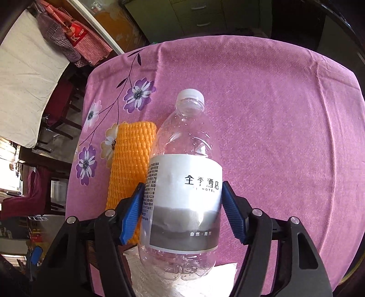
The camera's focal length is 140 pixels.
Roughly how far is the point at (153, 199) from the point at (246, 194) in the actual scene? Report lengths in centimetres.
9.4 centimetres
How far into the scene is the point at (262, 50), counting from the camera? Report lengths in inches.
5.6 inches
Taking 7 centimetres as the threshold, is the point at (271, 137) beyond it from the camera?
yes
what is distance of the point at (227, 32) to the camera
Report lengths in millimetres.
1045 millimetres
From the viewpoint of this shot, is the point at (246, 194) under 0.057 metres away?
no
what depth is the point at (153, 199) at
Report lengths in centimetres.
9.2 centimetres
